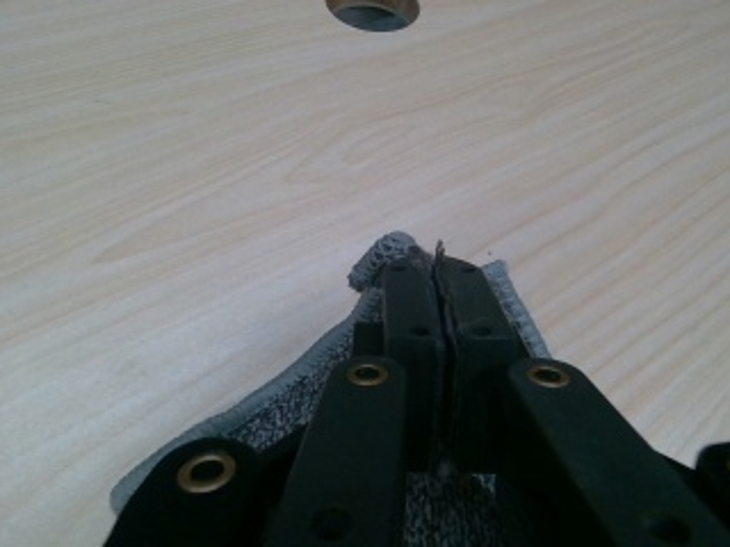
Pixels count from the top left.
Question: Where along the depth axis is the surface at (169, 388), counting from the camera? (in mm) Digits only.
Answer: 153

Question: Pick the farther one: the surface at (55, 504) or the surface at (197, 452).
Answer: surface at (55, 504)

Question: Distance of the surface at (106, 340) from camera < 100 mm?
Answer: no

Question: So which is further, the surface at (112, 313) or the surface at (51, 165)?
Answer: surface at (51, 165)

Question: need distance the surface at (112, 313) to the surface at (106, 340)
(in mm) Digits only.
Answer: 10

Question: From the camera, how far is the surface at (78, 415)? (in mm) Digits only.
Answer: 147

